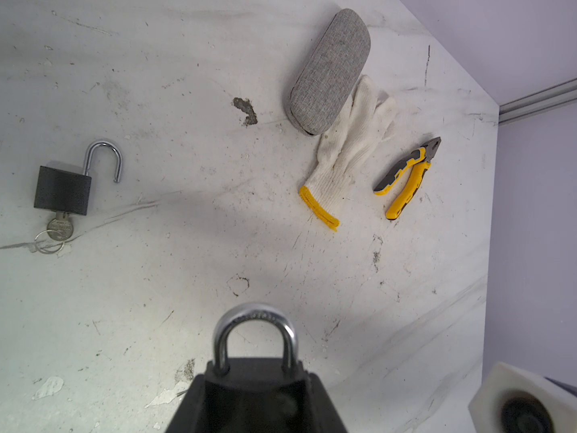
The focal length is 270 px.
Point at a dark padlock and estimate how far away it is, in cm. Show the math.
Position in the image: (254, 388)
Edges: (205, 378), (305, 378)
Span in pixels = 305 - 205 = 100 px
Real span ≈ 3.1 cm
Depth = focal length × real span / span in pixels = 270 × 3.1 / 100 = 8.4 cm
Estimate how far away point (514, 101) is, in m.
0.594
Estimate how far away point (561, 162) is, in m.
0.533
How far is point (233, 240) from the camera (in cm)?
27.4
